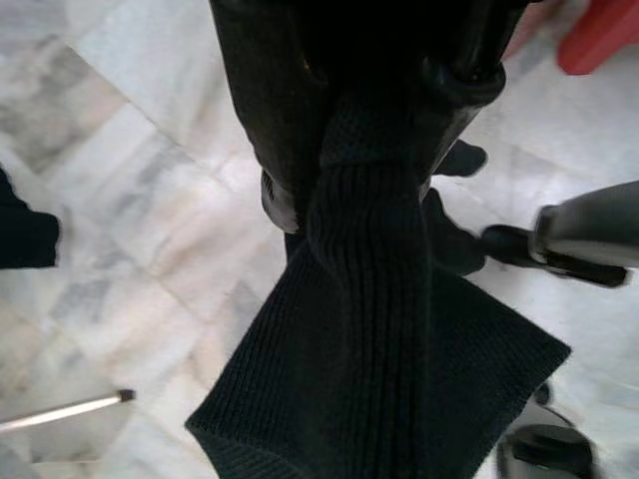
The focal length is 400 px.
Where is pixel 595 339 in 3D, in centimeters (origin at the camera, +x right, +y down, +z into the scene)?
(48.6, 16.5, 69.5)

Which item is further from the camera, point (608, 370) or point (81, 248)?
point (81, 248)

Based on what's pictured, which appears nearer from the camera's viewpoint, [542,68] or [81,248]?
[542,68]

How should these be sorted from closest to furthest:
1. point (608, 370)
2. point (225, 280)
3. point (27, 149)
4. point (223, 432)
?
point (223, 432) < point (608, 370) < point (225, 280) < point (27, 149)

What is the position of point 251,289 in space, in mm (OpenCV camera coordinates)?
(-148, 96, 874)

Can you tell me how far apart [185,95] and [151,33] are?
0.183 metres

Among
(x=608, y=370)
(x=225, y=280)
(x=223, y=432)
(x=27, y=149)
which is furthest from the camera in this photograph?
(x=27, y=149)

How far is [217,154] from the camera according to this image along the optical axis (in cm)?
90.0

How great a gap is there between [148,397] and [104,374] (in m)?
0.126

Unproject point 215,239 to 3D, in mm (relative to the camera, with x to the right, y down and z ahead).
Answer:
(-232, -16, 894)

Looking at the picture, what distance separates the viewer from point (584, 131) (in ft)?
2.407

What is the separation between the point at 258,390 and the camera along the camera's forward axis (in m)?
0.080

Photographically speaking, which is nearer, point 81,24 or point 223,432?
point 223,432

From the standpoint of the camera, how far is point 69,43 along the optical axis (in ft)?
3.245

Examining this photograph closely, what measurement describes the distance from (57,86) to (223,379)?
1.190 m

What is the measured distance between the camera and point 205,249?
0.899 m

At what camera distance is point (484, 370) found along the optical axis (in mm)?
87

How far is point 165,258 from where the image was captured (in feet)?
3.018

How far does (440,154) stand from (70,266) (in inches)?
43.39

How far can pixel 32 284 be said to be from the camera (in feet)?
3.264

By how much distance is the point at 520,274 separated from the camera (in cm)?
73.5

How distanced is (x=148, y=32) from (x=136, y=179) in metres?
0.353

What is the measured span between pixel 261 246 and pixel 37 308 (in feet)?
1.995
